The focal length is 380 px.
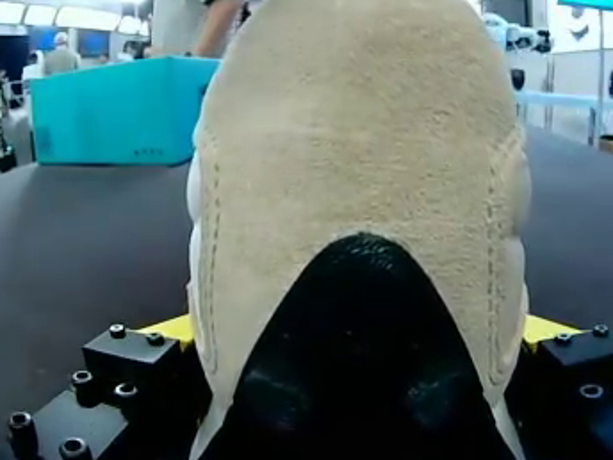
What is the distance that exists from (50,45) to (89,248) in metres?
5.642

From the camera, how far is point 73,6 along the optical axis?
4464mm

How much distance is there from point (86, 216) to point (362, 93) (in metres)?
0.319

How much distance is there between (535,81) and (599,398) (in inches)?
214.60

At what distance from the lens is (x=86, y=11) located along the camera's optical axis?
470.3 cm

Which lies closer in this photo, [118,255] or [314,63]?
[314,63]

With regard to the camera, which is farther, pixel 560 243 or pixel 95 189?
pixel 95 189

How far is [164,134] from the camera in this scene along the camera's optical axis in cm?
45.2

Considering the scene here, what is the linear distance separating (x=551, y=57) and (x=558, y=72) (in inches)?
10.63

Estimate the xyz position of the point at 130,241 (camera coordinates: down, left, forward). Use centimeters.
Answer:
(1.2, 12.9, 25.6)

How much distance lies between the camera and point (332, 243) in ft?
0.193

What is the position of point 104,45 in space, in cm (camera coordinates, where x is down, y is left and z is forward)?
(-278.9, 344.2, 499.6)

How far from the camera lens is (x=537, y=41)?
229.7 centimetres

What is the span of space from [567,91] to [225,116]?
16.189ft

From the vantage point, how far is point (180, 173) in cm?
42.7

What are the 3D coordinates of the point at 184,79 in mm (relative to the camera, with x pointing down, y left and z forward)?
(-193, 169, 457)

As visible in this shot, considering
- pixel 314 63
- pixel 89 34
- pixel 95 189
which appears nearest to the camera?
pixel 314 63

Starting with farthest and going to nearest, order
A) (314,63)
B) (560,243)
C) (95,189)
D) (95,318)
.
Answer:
1. (95,189)
2. (560,243)
3. (95,318)
4. (314,63)

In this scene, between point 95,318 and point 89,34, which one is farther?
point 89,34

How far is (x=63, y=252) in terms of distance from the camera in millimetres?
233

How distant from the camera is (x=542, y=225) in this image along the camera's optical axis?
243 mm

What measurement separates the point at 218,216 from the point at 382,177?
0.029 m

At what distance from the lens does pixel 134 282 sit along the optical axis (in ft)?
0.665
